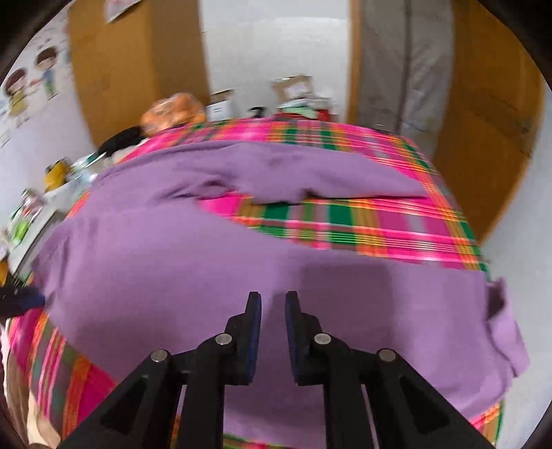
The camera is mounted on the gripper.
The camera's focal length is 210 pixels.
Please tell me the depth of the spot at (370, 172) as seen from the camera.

24.7 cm

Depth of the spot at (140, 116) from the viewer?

85.4 cm

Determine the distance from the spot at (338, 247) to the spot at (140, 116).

125.7 cm

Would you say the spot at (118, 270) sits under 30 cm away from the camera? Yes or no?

yes

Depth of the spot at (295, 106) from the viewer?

101.7 cm

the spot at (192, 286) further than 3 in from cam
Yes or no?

yes

